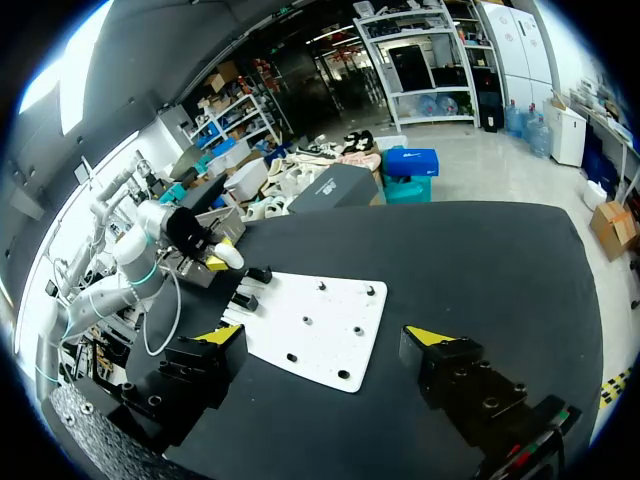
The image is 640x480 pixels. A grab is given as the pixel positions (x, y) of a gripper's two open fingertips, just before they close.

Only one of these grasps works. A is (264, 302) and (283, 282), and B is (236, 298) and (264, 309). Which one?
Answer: B

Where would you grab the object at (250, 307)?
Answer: [[232, 316], [260, 291]]

